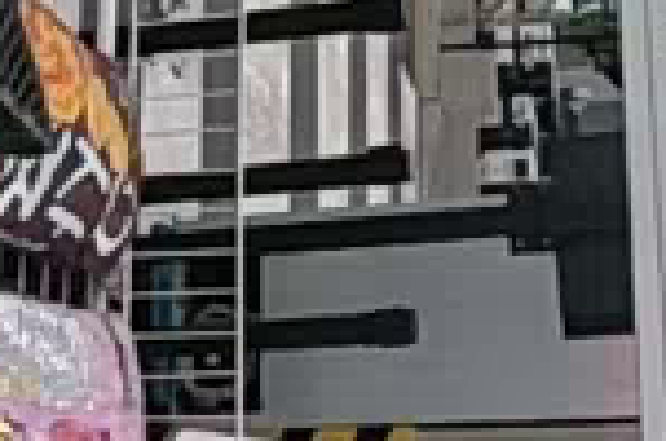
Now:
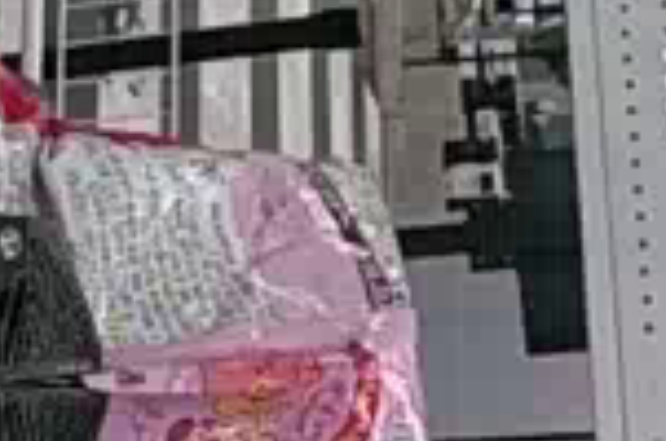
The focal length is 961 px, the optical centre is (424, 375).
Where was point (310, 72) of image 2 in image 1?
[349, 56]
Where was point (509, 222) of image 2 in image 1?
[550, 205]
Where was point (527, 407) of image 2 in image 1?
[562, 391]
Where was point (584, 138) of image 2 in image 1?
[634, 121]
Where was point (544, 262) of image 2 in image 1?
[584, 245]
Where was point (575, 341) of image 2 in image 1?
[615, 323]
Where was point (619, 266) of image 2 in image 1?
[664, 245]
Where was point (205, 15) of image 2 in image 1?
out of view
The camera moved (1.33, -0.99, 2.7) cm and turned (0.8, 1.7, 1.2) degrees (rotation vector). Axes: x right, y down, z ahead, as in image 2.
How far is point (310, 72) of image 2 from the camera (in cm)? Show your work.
Same point in image 1: (349, 56)
Lens distortion: small
With the camera's turn undone = (349, 56) rotated by (-0.8, -1.7, -1.2) degrees = (314, 72)
Parallax in x = 314 - 310 = 4 px, too small to triangulate
Estimated depth ~ 490.7 cm
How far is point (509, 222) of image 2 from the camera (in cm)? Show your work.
Same point in image 1: (550, 205)
Lens distortion: small
With the camera's turn undone = (550, 205) rotated by (-0.8, -1.7, -1.2) degrees = (517, 217)
Parallax in x = 517 - 509 = 8 px, too small to triangulate
Estimated depth ~ 147.4 cm
